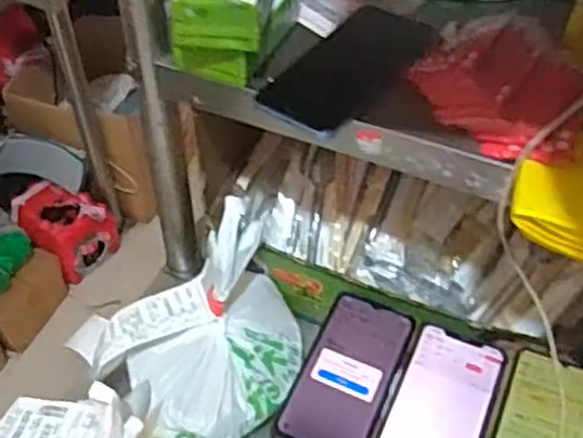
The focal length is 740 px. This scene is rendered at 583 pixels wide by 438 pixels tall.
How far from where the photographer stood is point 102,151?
1.76m

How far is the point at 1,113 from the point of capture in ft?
5.99

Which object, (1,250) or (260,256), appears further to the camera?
(1,250)

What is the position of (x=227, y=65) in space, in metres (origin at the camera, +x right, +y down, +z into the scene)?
(-0.052, -0.122, 0.584)

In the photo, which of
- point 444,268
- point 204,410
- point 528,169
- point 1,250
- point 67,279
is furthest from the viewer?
point 67,279

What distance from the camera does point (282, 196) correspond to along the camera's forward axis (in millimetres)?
804

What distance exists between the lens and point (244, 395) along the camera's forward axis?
68.3 centimetres

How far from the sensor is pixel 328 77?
113.6cm

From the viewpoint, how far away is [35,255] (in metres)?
1.76

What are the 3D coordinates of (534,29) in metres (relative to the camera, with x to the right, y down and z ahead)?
(0.185, -0.146, 0.591)

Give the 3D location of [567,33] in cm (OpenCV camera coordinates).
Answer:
(22.1, -15.0, 62.4)

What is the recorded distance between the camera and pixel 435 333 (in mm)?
689

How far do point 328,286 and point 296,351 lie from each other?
0.07 meters

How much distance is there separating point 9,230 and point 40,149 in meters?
0.22

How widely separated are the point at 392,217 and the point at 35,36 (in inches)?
53.42

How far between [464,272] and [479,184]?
216 mm

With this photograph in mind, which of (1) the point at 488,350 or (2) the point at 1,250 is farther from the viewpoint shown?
(2) the point at 1,250

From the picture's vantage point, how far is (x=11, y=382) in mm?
1641

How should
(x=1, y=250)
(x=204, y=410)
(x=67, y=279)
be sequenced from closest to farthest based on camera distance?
1. (x=204, y=410)
2. (x=1, y=250)
3. (x=67, y=279)

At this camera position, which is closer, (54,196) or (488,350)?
(488,350)

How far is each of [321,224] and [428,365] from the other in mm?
185

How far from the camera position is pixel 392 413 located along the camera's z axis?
0.64m

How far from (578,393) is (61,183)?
1.42 m
